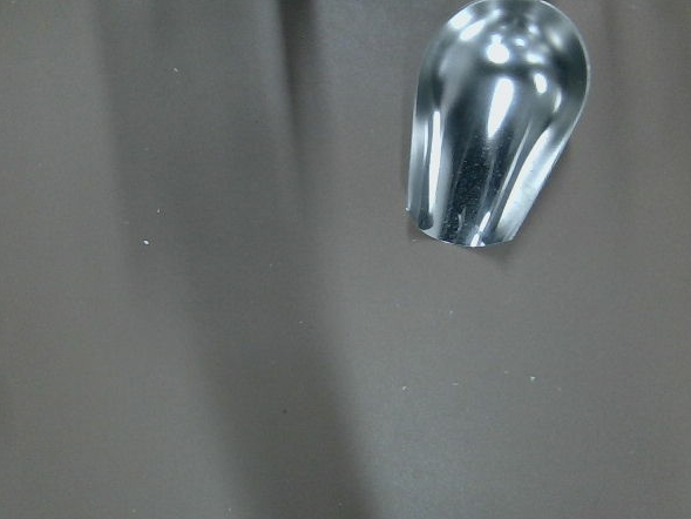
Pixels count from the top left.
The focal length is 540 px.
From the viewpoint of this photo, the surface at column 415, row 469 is 368 mm away.
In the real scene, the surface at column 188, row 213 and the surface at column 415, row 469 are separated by 233 mm, point to point.
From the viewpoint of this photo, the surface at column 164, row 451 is 378 mm away.
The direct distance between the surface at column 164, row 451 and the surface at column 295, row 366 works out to 111 mm.
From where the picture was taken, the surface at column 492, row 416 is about 363 mm away.
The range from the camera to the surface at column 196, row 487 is 378 mm.
